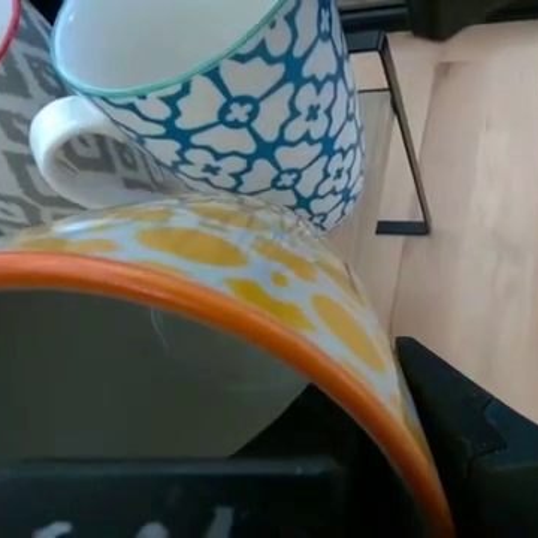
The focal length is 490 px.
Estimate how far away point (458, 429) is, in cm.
6.7
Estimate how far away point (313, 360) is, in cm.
7.0
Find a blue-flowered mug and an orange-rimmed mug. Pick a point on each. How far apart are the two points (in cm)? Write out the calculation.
Blue-flowered mug: pixel (211, 79), depth ~ 12.6 cm
Orange-rimmed mug: pixel (121, 334), depth ~ 14.7 cm
Difference in the image plane ~ 7.6 cm
Depth difference = 14.7 - 12.6 = 2.1 cm
Straight-line distance = sqrt(difference in the image plane**2 + depth difference**2) = sqrt(7.6**2 + 2.1**2) = 7.9 cm
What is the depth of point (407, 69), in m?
0.45
